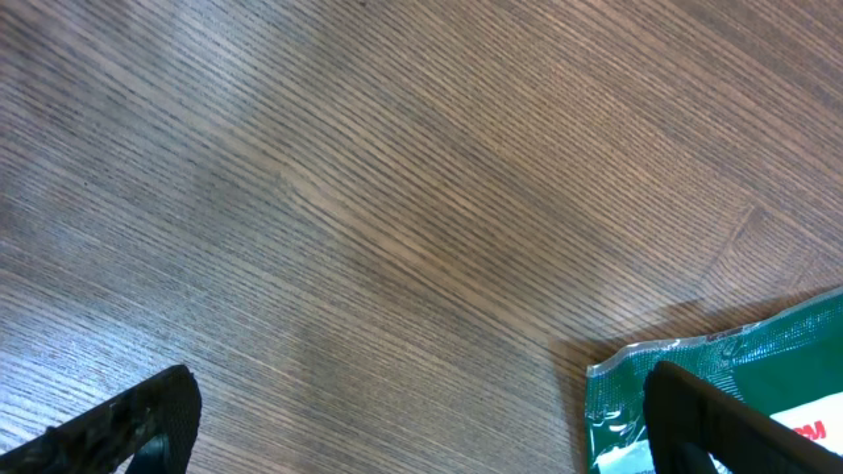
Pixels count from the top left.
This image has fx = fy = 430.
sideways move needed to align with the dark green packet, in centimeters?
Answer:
14.4 centimetres to the right
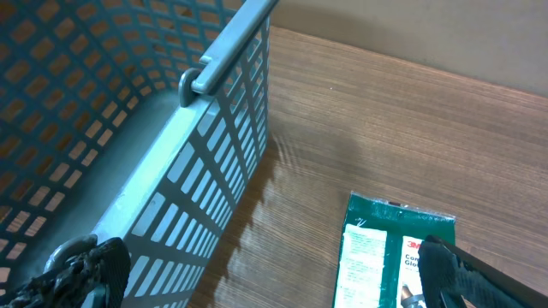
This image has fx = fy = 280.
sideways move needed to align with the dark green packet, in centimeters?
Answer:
14.3 centimetres to the right
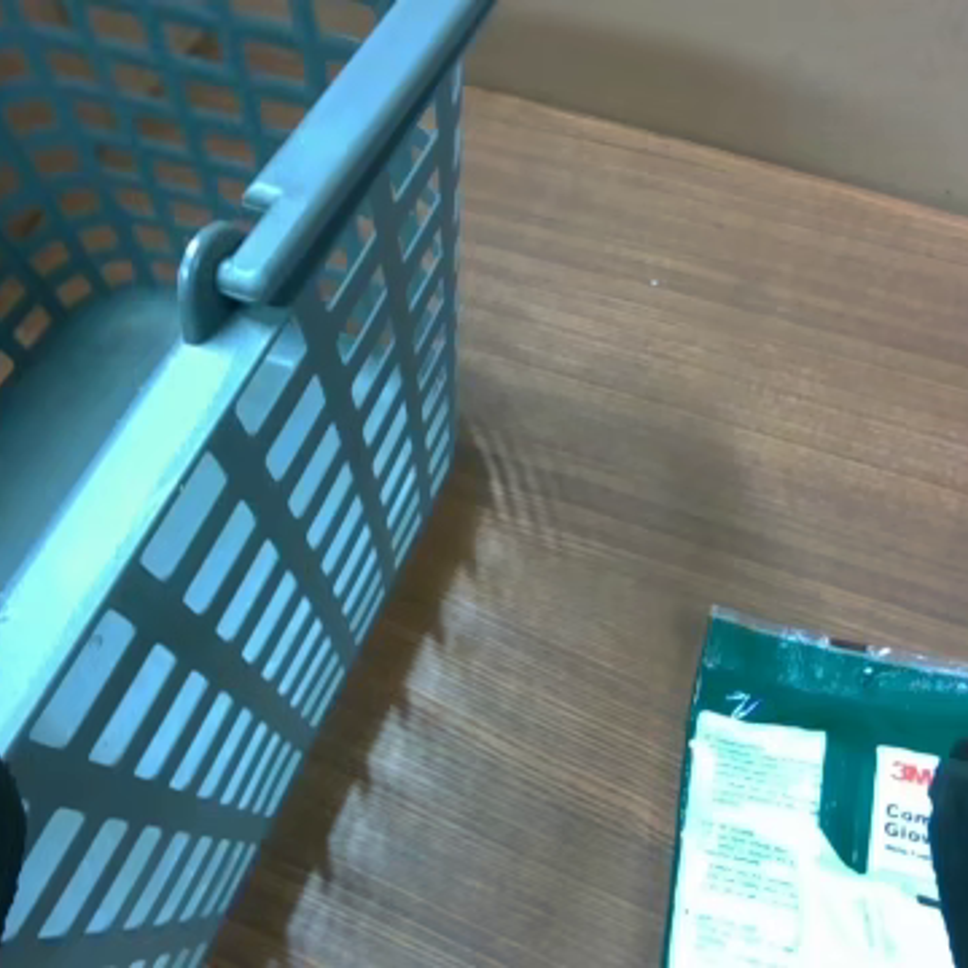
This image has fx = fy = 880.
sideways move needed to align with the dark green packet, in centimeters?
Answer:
17.4 centimetres to the right
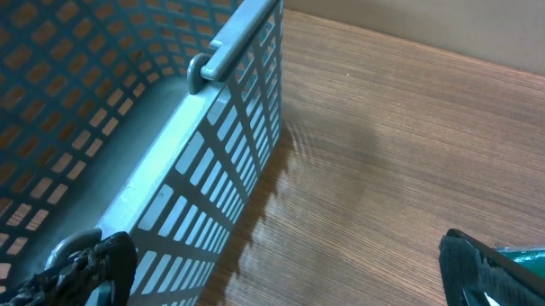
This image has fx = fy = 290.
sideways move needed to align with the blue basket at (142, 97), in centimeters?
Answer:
23.2 centimetres to the left
